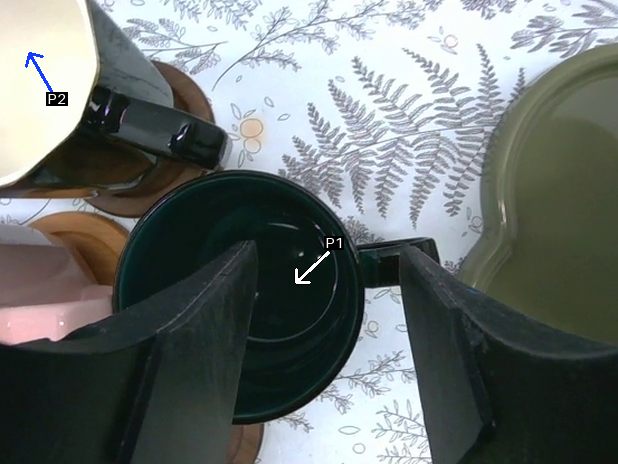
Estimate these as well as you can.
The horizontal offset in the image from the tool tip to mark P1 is 1.3 centimetres to the left.
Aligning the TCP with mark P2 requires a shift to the left.
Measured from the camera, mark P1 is 18.3 centimetres away.
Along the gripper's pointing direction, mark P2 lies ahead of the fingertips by 4.8 centimetres.
